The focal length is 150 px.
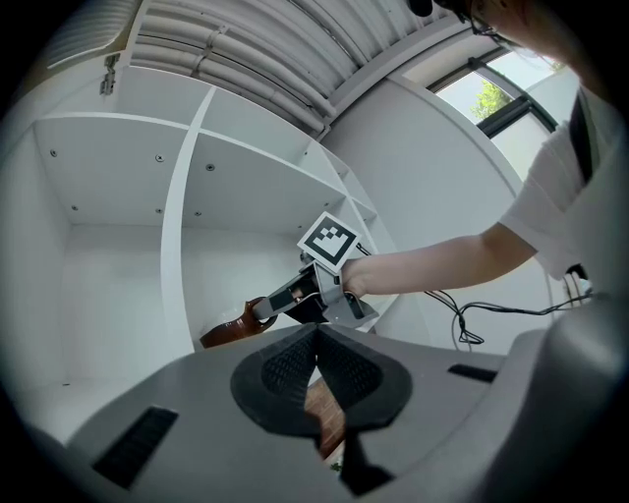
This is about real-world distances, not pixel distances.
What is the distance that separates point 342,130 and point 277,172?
1275 millimetres

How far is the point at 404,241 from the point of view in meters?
0.825

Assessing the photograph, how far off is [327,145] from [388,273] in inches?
56.72

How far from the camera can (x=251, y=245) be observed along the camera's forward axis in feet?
1.344

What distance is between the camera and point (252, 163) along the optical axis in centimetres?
23.0

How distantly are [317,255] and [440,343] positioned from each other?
74.6 cm

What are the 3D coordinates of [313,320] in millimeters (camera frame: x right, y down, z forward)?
(-2, 121, 241)

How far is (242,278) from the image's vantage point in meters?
0.352

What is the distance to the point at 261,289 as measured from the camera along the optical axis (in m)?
0.377

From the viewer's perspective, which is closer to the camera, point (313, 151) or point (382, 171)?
point (313, 151)

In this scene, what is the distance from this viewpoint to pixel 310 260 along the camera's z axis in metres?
0.204

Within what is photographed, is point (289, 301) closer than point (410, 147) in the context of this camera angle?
Yes

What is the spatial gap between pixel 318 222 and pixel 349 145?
1.232 m

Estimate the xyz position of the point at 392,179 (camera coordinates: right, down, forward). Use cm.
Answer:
(52.1, -47.5, 86.9)

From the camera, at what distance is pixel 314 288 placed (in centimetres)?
20.3

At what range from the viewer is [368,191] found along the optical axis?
0.986 meters

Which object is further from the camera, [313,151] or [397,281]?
[313,151]
